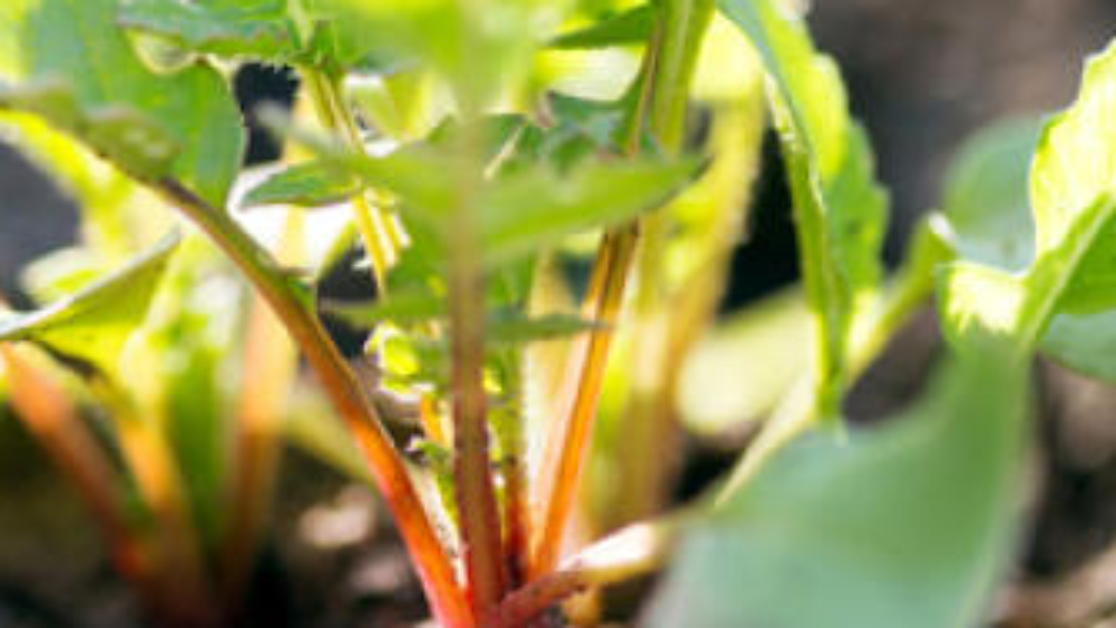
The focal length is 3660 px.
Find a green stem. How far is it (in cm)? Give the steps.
Location: (335, 399)
Edge pixels: (168, 178), (472, 619)
Span in the image = √((472 − 168)² + (619 − 178)²) = 536 px
Physical span ≈ 3.4 cm
Distance from the camera = focal length × physical span ÷ span in the image = 3660 × 3.4 ÷ 536 = 23.2 cm
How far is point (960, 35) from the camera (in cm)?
38.4
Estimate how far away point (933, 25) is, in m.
0.386
